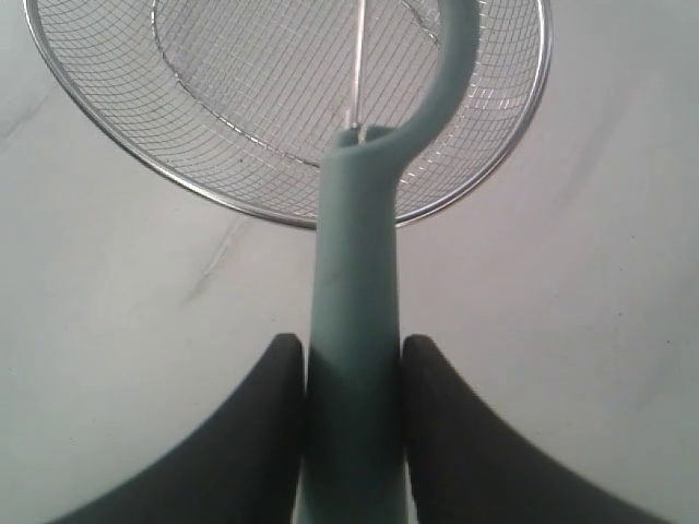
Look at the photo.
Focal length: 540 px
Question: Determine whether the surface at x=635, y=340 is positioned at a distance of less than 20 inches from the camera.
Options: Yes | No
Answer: Yes

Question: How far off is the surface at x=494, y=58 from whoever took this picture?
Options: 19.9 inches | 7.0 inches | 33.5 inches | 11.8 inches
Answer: 11.8 inches

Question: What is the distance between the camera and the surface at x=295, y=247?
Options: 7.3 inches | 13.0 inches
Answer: 13.0 inches

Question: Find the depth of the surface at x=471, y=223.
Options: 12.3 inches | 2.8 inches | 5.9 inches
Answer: 12.3 inches

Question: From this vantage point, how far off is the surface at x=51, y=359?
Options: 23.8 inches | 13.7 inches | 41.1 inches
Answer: 13.7 inches

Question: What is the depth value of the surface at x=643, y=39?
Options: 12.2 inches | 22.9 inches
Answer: 12.2 inches

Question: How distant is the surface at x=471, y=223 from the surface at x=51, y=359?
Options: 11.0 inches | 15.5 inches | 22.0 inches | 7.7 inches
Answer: 11.0 inches

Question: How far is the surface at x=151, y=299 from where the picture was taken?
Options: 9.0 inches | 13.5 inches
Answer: 13.5 inches

